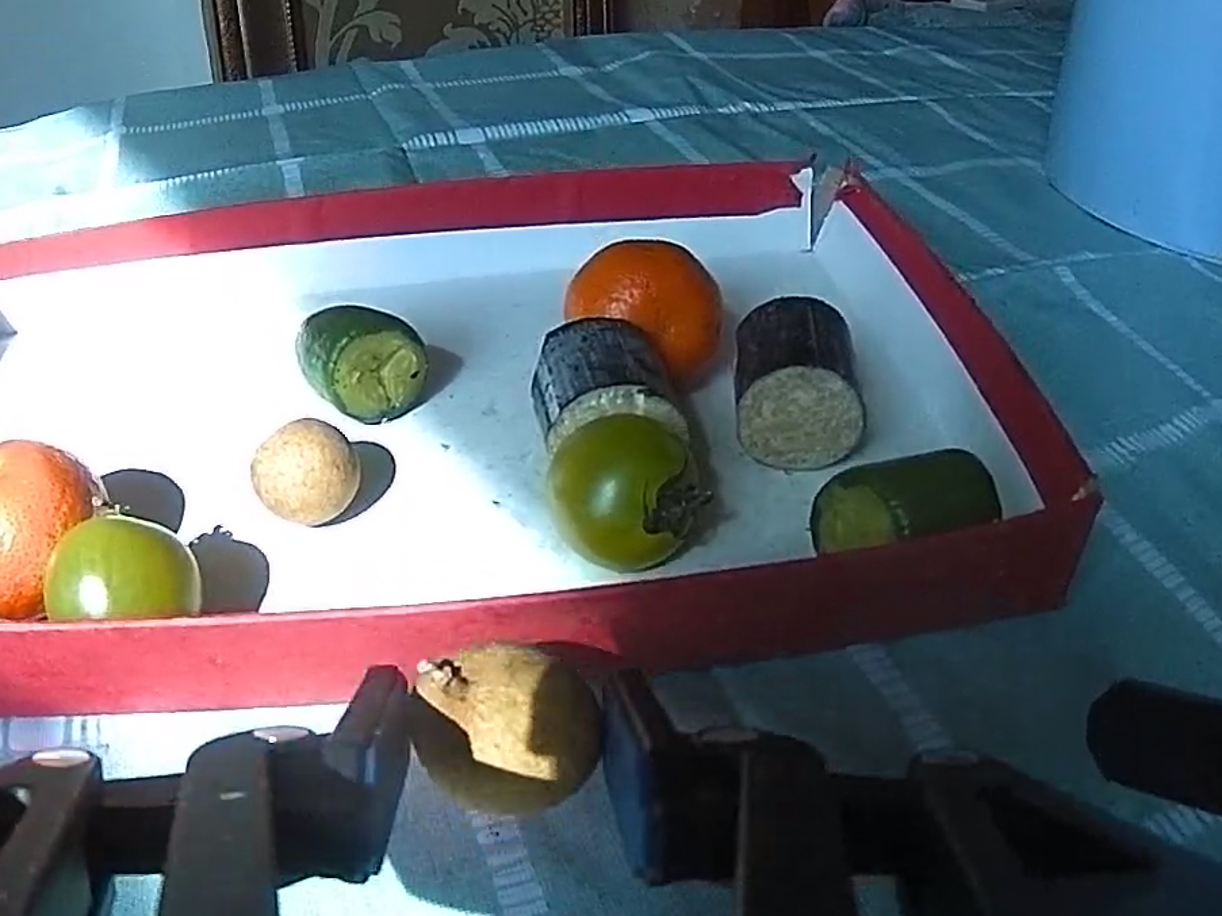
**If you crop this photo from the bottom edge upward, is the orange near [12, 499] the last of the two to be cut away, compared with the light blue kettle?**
No

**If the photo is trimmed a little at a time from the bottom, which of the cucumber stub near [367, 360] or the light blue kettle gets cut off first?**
The cucumber stub

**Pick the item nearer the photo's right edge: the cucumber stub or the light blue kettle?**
The light blue kettle

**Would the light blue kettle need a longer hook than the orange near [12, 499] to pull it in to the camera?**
Yes

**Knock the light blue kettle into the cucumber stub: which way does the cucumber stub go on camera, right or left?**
Left

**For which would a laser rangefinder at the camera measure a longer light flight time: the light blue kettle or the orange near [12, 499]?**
The light blue kettle

